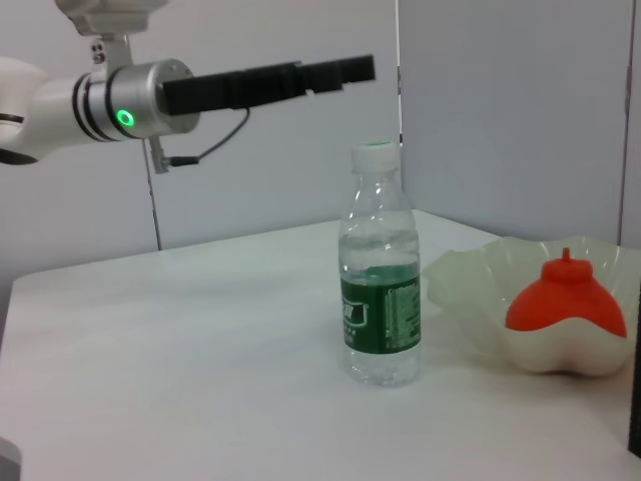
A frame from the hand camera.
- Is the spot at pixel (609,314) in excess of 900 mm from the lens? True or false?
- false
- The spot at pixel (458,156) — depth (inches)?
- 34.8 in
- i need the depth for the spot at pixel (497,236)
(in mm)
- 837 mm
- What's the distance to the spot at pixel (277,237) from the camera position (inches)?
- 36.1 in
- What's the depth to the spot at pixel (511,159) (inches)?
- 31.1 in
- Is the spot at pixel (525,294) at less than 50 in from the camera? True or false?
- true
